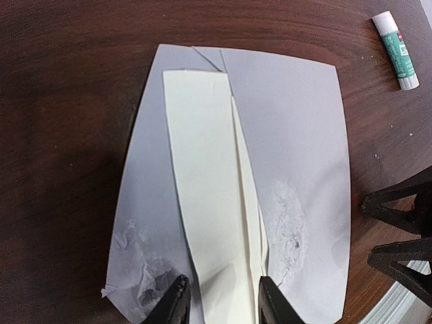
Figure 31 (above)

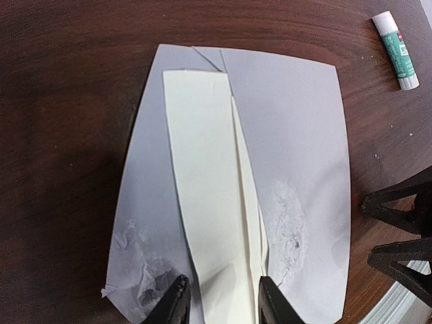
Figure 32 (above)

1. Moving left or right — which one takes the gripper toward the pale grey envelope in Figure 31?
right
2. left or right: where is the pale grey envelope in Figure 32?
right
